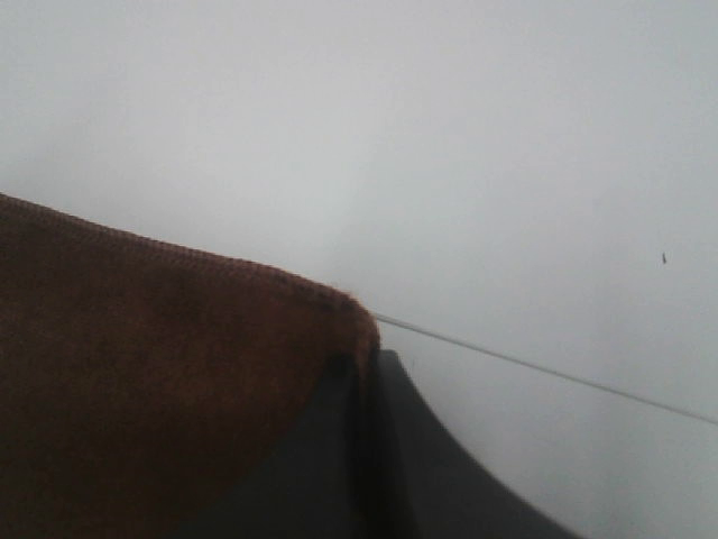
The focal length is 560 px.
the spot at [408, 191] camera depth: 13.7 inches
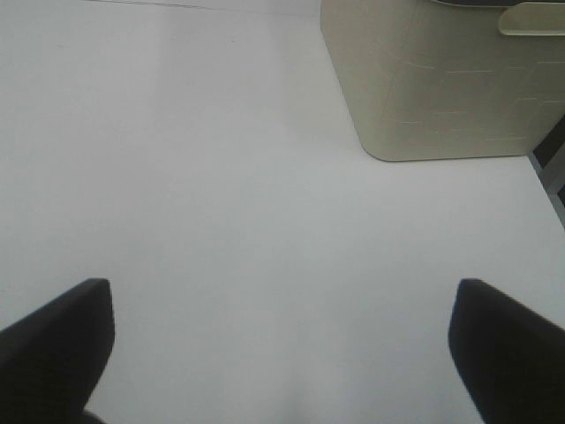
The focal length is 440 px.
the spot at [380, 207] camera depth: 17.7 inches
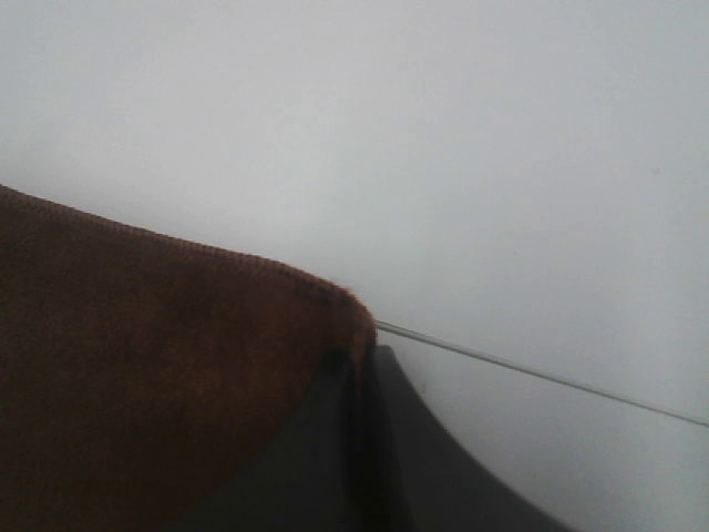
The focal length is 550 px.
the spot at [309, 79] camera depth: 11.2 inches
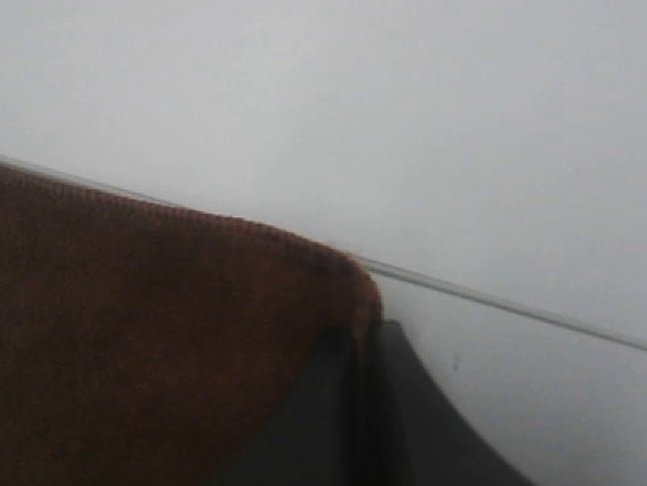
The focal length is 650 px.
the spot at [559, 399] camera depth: 6.0 inches
